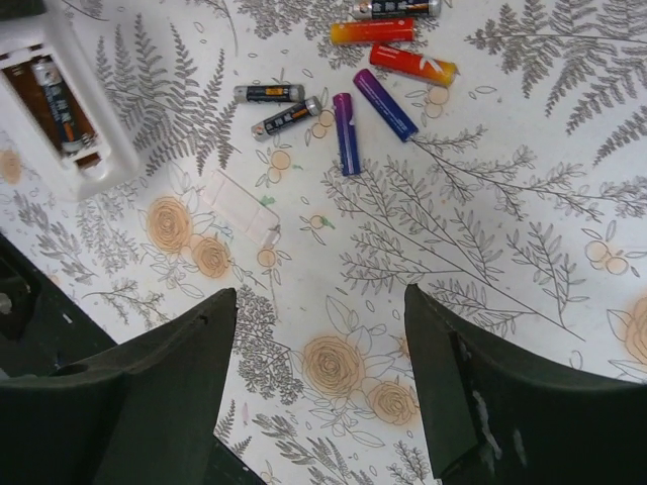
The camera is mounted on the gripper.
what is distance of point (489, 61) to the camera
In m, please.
0.187
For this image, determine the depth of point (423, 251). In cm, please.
21.2
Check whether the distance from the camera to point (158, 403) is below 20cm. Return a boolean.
True
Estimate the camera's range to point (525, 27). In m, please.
0.180
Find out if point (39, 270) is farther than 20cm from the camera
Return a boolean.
True
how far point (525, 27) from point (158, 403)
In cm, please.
20.8
